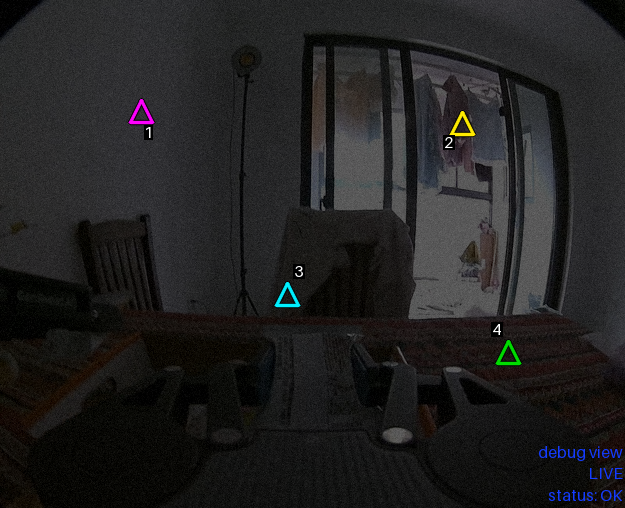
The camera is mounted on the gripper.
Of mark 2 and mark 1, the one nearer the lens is mark 1.
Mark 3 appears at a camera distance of 1.1 m.
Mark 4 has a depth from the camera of 0.4 m.
